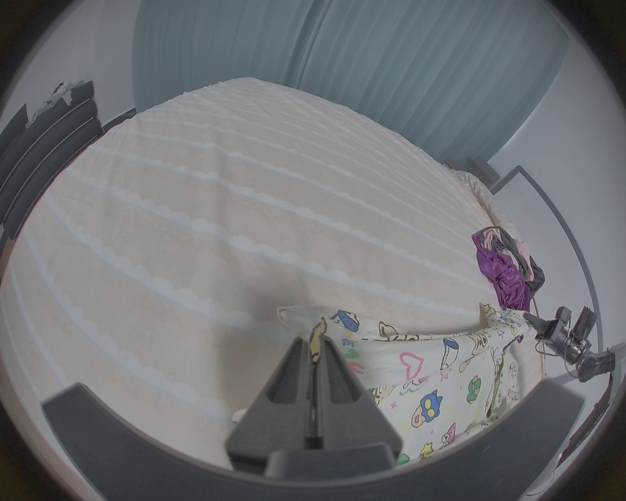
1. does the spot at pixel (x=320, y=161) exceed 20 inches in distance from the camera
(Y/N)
N
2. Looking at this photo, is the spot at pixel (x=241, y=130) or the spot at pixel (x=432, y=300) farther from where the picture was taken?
spot at pixel (x=241, y=130)
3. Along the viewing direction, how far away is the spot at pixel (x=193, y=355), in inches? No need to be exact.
4
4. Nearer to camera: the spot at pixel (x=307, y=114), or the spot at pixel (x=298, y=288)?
spot at pixel (x=298, y=288)
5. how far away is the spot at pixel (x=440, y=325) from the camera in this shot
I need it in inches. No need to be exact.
8
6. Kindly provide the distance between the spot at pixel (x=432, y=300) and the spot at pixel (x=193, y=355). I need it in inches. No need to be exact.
13
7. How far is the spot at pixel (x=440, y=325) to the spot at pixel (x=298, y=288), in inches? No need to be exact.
9
